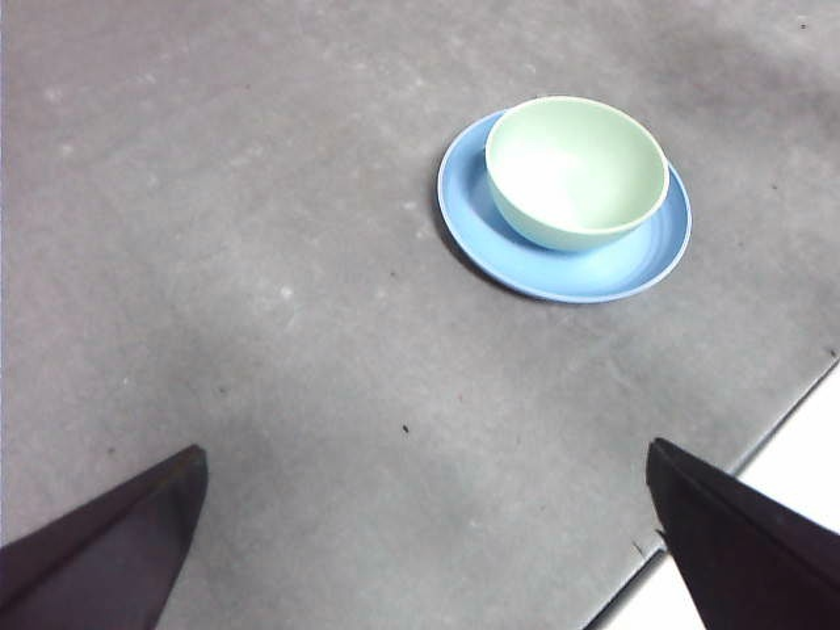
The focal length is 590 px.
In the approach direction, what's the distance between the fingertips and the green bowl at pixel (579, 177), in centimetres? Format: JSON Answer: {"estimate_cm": 41.3}
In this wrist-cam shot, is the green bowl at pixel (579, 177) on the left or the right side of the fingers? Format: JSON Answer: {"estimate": "right"}
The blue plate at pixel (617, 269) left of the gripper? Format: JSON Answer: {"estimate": false}
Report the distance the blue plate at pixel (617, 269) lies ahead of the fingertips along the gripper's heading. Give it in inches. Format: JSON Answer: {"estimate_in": 13.4}
